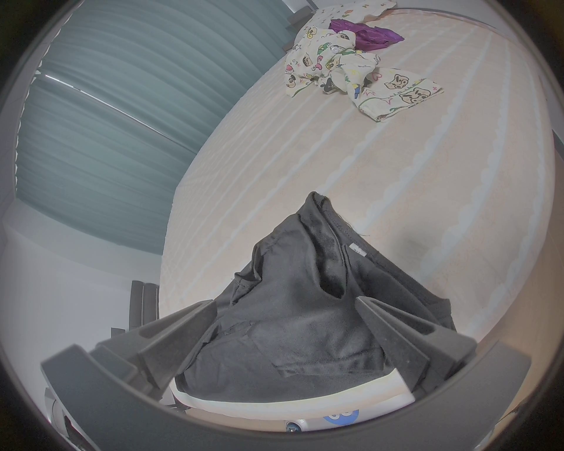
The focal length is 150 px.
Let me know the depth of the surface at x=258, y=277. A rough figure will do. It's about 0.20 metres away.
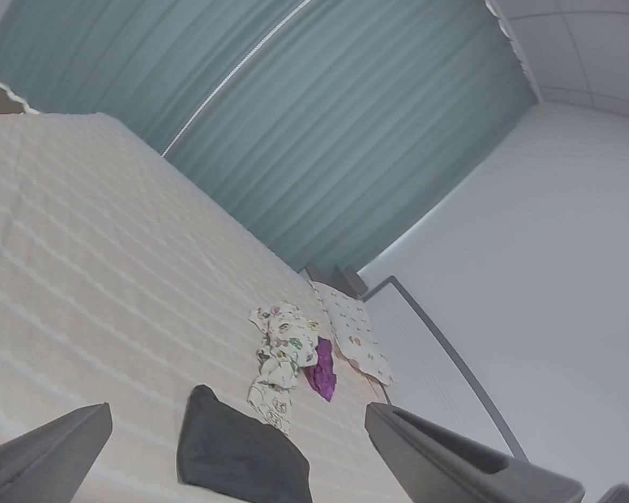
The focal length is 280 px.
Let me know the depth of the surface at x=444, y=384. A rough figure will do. It's about 1.28 metres away.
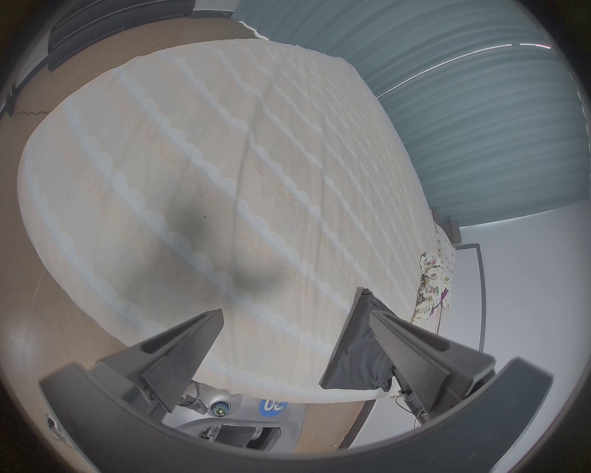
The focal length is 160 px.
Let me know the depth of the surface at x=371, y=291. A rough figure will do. It's about 0.31 metres away.
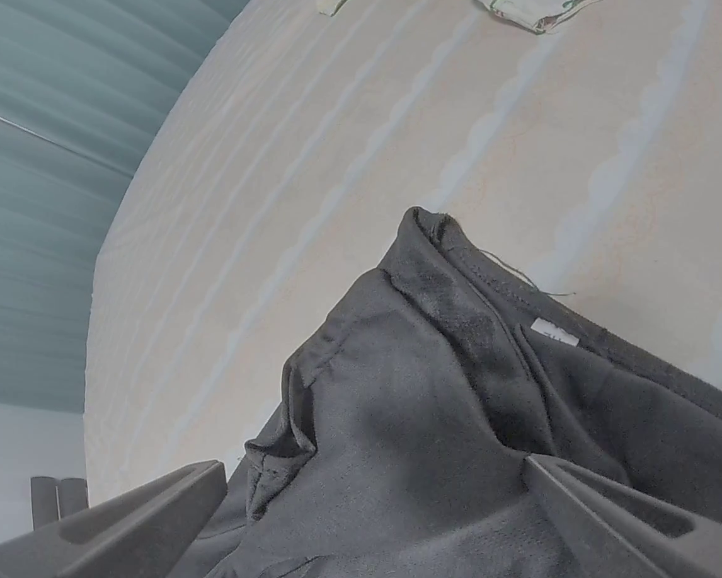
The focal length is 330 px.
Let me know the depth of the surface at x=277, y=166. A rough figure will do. It's about 0.30 metres away.
